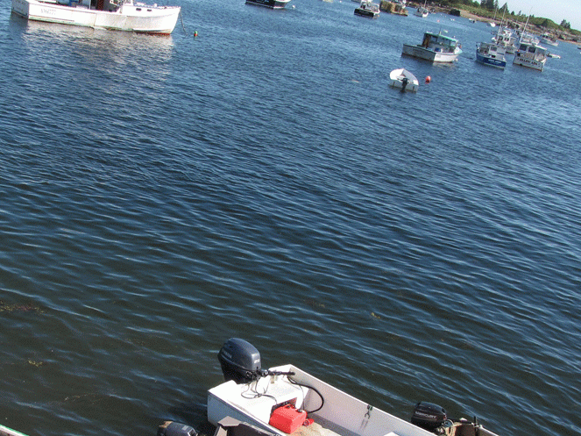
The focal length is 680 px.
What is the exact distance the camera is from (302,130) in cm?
4200

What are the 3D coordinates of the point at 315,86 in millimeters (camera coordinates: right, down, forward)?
(1979, -11034, 57603)

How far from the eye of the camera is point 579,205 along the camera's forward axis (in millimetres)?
39482

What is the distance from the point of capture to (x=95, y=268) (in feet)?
66.9

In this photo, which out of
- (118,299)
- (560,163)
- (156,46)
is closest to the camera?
(118,299)

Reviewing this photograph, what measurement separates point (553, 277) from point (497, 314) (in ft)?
18.1

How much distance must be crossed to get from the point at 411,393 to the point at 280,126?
2551cm

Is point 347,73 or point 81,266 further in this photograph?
point 347,73

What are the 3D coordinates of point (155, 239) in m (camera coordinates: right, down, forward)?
(-4.68, 0.76, 23.19)

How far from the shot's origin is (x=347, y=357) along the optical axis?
19408mm

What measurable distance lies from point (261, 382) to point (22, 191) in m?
13.8

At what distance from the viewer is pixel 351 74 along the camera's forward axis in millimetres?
68615

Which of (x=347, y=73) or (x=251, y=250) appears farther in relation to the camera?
(x=347, y=73)

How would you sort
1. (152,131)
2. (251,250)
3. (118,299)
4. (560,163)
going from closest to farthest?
(118,299) → (251,250) → (152,131) → (560,163)

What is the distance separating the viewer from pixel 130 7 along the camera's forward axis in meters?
62.2

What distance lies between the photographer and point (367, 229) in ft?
93.6

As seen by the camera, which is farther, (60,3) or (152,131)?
(60,3)

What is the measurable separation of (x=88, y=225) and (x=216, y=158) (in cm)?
1113

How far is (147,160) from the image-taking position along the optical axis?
30670 mm

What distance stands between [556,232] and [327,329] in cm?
1772

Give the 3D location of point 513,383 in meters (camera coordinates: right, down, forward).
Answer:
(6.37, 4.78, 20.40)

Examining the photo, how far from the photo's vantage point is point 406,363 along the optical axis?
19858 mm

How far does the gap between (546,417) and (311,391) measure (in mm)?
7394
